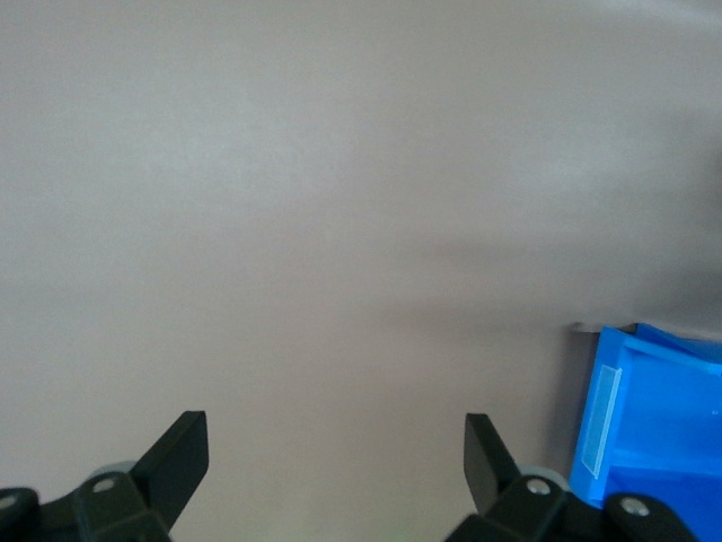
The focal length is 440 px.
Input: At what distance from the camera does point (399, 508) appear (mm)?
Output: 663
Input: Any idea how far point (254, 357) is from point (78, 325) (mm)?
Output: 256
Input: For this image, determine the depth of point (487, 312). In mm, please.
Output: 609
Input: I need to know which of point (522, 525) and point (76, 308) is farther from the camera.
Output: point (76, 308)
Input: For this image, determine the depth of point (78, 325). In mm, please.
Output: 620
